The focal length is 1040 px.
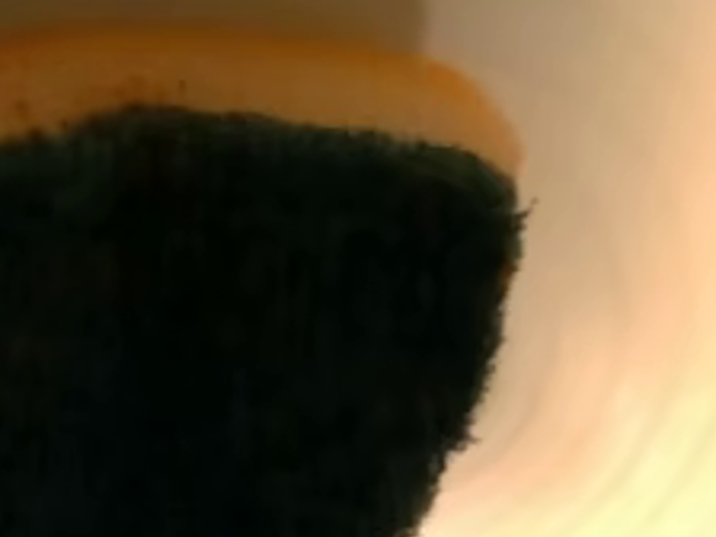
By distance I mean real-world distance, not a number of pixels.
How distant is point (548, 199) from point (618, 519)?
38mm

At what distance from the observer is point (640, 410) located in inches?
4.47

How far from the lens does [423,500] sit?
0.07 metres

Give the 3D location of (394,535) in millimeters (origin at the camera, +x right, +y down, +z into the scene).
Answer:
(2, 19, 74)

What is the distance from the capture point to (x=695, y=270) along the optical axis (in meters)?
0.11

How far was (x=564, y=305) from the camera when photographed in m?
0.11

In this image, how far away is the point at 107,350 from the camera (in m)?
0.06

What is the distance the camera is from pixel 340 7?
0.09 m

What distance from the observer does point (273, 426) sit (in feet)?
0.23

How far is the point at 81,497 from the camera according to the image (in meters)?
0.07

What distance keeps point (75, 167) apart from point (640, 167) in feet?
0.20

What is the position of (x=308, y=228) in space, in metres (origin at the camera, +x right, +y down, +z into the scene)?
(-0.003, -0.002, 0.065)

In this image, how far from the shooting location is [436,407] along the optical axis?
72mm

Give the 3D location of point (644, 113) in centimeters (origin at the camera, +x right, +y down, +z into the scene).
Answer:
(2.6, -1.4, 10.3)

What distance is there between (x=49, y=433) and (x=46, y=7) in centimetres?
3.8

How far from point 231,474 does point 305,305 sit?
13 mm

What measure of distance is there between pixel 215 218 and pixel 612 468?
0.07 metres
